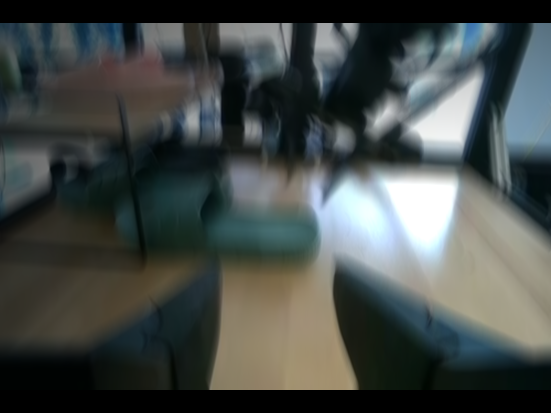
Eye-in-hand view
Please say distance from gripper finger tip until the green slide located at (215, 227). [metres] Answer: ~0.322 m
